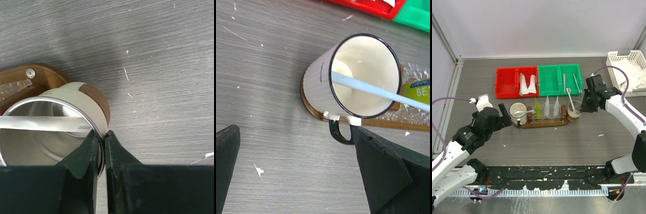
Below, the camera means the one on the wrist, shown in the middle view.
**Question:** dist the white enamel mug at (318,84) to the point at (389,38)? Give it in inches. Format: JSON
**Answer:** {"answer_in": 9.1}

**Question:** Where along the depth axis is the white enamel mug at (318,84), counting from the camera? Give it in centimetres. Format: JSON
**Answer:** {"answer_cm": 21.8}

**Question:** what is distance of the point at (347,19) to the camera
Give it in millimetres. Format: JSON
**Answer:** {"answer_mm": 343}

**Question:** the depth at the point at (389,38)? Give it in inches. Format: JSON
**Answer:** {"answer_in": 14.9}

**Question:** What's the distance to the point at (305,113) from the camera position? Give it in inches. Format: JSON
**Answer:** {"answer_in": 12.1}

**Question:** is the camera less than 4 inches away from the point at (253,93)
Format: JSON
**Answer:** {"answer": false}

